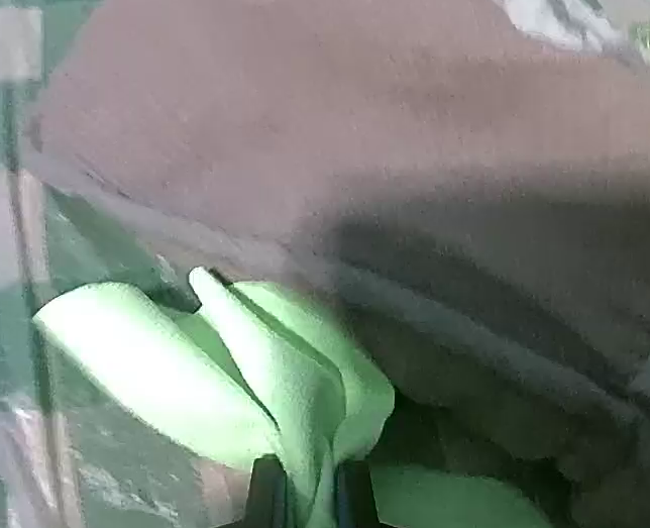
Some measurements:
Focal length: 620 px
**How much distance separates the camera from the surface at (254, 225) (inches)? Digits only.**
5.4

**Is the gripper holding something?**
Yes, its two dark fingers are closed on a piece of cloth.

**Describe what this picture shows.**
A light green cloth is bunched between two dark gripper fingers, with a large brownish-grey piece of fabric behind it and a green and pale patterned surface underneath.

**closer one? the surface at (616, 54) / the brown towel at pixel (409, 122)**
brown towel at pixel (409, 122)

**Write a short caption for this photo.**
A gripper pinches a piece of fabric beside a larger folded cloth.

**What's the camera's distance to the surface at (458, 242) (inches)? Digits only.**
4.6

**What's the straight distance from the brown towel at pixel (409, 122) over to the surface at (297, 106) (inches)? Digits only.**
1.0

